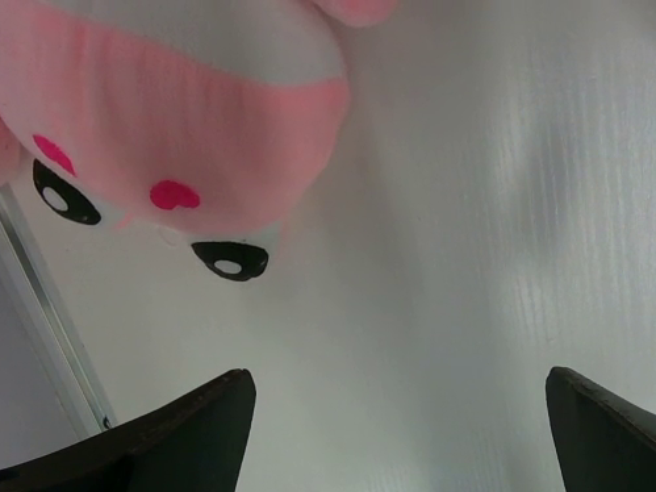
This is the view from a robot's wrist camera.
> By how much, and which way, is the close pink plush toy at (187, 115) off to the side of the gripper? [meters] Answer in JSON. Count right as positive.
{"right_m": -0.057}
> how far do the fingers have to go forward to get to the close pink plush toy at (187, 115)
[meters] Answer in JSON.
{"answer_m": 0.047}
